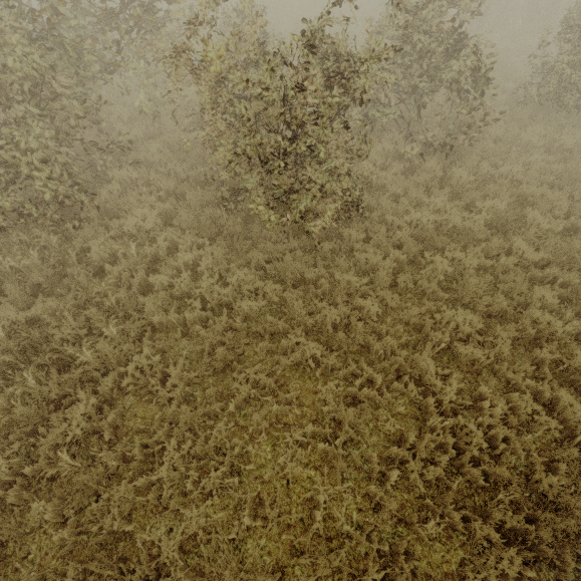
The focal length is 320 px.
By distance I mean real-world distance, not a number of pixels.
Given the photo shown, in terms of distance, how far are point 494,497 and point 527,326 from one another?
2.92 metres

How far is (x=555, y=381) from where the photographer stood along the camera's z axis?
16.3ft

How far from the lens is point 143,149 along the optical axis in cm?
856

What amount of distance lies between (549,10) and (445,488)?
2152 cm

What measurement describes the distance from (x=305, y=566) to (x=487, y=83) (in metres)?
9.40

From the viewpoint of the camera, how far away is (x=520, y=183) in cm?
849

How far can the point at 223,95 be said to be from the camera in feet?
17.9

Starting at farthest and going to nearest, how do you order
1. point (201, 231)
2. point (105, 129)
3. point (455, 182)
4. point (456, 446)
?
point (105, 129), point (455, 182), point (201, 231), point (456, 446)

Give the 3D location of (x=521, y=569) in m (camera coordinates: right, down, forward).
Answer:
(2.74, 3.31, 3.68)

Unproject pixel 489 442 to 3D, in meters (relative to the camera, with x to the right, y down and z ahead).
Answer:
(2.98, 2.28, 4.69)

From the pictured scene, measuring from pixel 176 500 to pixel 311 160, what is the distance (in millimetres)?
5594

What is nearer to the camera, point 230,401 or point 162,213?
point 230,401

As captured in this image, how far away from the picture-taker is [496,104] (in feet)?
35.2

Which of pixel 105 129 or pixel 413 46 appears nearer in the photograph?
pixel 413 46

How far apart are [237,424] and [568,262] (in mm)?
7194

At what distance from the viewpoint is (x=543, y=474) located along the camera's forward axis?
13.3ft

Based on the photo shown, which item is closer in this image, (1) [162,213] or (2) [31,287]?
(2) [31,287]

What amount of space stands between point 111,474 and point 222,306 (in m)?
2.99

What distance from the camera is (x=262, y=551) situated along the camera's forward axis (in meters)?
3.84

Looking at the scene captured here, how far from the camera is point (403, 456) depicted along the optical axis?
439 centimetres

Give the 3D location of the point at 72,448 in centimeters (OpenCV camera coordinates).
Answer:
(-281, 204, 425)

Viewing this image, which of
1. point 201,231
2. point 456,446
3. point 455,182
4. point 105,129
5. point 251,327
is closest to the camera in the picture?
point 456,446

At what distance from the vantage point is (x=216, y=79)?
5.57 metres
